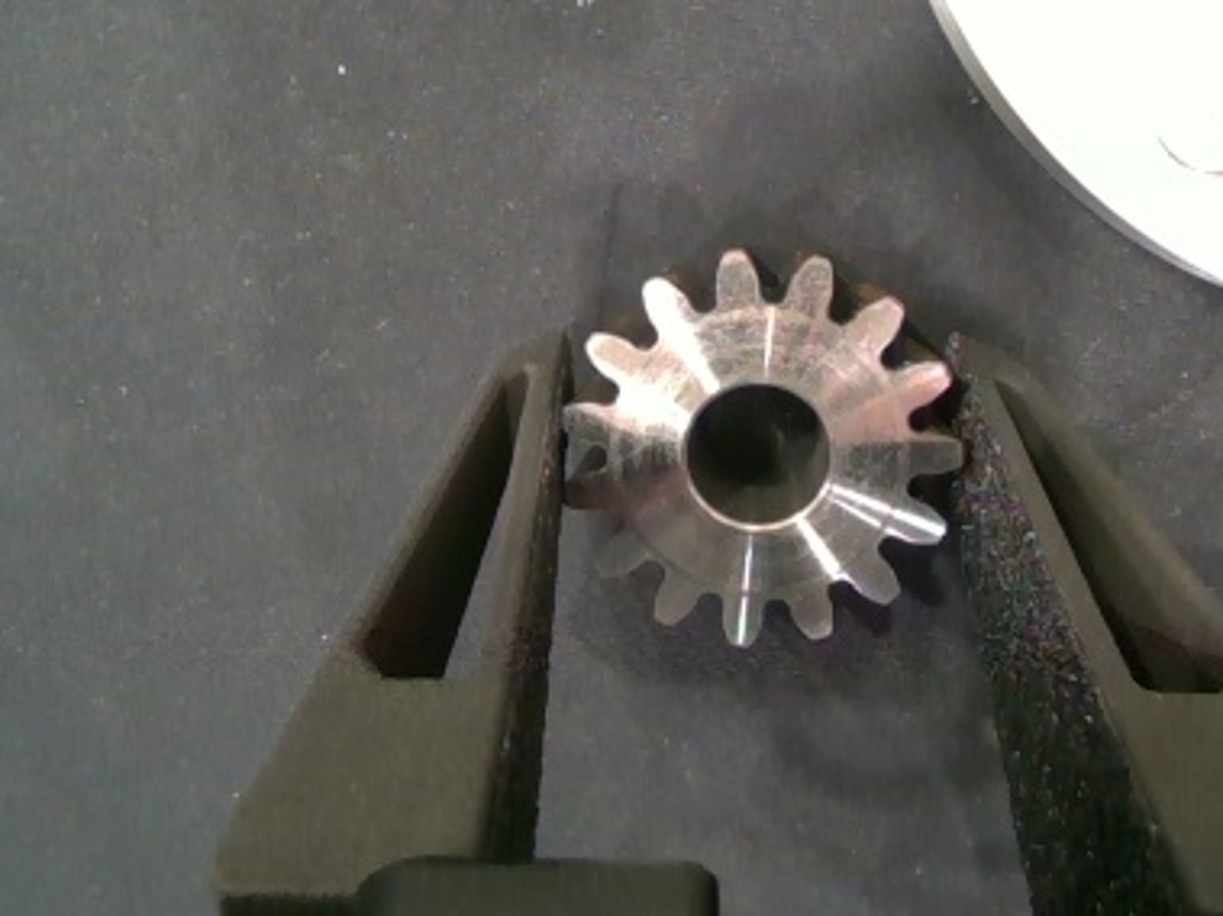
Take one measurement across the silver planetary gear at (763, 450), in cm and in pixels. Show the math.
Actual span ≈ 3.7 cm
Edges: (754, 264), (771, 606)
Span in the image = √((771 − 754)² + (606 − 264)²) = 342 px
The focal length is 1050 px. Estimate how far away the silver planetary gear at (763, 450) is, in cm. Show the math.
Distance from the camera = focal length × actual span ÷ span in the image = 1050 × 3.7 ÷ 342 = 11.4 cm
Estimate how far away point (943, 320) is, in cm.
12.9
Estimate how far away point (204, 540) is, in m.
0.141
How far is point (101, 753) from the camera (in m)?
0.148
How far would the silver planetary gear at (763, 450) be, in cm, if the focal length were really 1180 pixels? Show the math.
Distance from the camera = focal length × actual span ÷ span in the image = 1180 × 3.7 ÷ 342 = 12.8 cm
